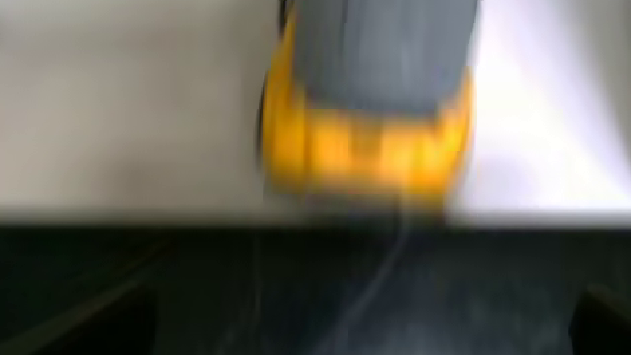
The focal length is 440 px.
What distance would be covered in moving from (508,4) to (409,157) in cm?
9.6

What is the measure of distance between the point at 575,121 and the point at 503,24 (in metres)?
0.045

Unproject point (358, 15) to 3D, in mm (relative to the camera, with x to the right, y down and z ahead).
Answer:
(9, -33, 87)

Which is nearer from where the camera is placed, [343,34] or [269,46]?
[343,34]

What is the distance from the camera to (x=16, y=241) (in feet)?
0.532

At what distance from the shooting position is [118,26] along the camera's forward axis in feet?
0.530

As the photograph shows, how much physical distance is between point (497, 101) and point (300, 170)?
0.278ft

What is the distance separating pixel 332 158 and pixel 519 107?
3.36 inches

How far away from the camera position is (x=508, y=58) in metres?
0.157

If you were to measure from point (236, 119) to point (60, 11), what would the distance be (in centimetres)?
7.8

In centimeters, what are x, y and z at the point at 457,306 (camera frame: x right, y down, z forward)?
(5.1, 4.6, 15.4)

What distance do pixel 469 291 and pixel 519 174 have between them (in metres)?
0.045

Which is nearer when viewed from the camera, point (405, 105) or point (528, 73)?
point (405, 105)

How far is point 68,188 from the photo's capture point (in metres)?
0.150

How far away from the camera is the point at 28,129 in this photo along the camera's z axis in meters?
0.154

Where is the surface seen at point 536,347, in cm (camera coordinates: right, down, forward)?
(7.9, 6.1, 15.0)

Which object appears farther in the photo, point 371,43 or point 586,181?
point 586,181

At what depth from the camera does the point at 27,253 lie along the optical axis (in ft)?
0.531

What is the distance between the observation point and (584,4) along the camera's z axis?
0.161m

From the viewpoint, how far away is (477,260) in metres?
0.155

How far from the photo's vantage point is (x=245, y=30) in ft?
0.527
